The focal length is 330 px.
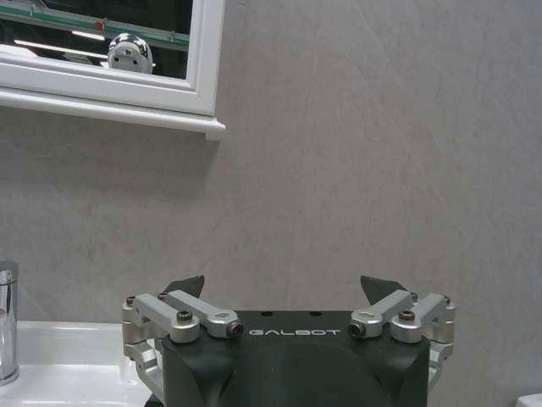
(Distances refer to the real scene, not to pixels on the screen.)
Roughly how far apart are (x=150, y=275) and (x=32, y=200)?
245 millimetres

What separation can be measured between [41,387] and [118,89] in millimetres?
494

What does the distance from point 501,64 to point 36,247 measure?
103.3 centimetres

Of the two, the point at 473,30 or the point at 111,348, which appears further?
the point at 473,30

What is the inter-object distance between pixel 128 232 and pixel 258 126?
321mm

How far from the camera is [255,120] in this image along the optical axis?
2.141ft

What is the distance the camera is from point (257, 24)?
2.069 ft

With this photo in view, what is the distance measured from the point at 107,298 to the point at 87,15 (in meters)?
0.495

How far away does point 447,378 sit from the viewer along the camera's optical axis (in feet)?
2.628

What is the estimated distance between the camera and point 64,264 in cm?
60.5

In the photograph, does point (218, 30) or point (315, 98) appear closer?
point (218, 30)

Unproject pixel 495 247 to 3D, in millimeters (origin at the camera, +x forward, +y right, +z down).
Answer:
(791, 558, 103)

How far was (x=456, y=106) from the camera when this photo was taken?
735mm

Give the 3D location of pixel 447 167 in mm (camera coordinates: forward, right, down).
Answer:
(748, 415, -84)

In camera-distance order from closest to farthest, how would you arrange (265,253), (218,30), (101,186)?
(218,30) → (101,186) → (265,253)

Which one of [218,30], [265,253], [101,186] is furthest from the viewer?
[265,253]

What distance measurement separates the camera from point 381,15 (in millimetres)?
676

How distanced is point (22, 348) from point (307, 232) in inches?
22.28

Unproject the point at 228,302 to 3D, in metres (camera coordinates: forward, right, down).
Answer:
(0.675, -0.074, 0.198)

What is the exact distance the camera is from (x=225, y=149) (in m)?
0.646

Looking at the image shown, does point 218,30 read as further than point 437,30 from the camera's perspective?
No

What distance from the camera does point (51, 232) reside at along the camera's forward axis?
594mm

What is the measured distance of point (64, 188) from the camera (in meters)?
0.592
